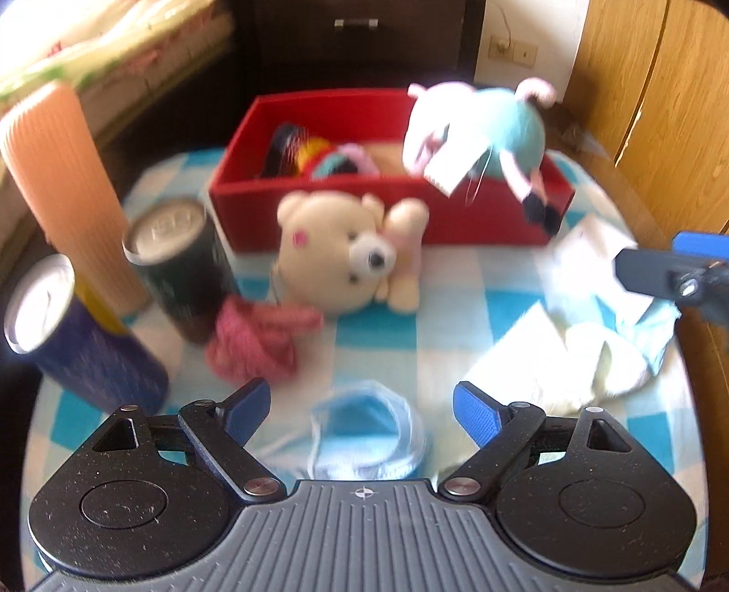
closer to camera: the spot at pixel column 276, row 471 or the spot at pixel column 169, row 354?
The spot at pixel column 276, row 471

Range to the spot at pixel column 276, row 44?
~0.57 m

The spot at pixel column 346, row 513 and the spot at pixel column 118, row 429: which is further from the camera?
The spot at pixel column 118, row 429

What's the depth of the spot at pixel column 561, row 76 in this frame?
~0.84 m

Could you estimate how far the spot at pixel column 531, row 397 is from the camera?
~0.19 m

